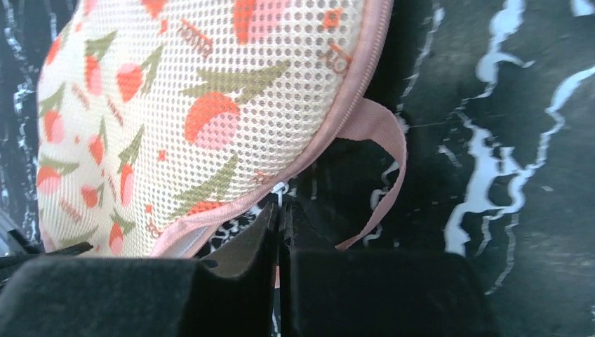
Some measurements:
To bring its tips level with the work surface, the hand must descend 0.9 inches.
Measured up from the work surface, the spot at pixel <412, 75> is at 0.0 inches.
